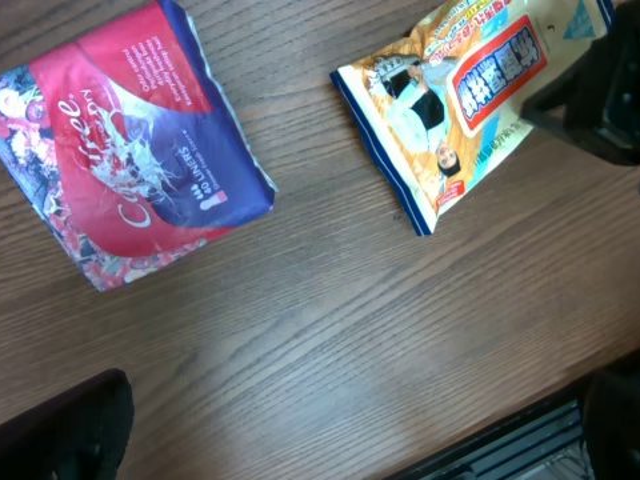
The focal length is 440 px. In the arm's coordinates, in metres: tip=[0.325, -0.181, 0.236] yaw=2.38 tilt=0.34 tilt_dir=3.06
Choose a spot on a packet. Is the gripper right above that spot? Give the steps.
Packet: pixel (107, 126)
Where the gripper would land: (262, 209)
Error right in the image ≈ -0.084 m
Error up in the image ≈ 0.059 m
Image right, in the arm's axes = (cos(yaw), sin(yaw)) = (cos(2.38), sin(2.38)) = (-0.724, 0.690)
Image up, in the arm's axes = (-sin(yaw), cos(yaw)) = (-0.690, -0.724)
Move = error right × image right + error up × image up = -0.084 × (-0.724, 0.690) + 0.059 × (-0.690, -0.724) = (0.020, -0.101) m
Goal = tip + move = (0.325, -0.181) + (0.020, -0.101) = (0.345, -0.282) m
Distance to move = √(0.020² + (-0.101)²) = 0.103 m
Lined up (within 0.02 m)? 0.103 ≥ 0.02, so no
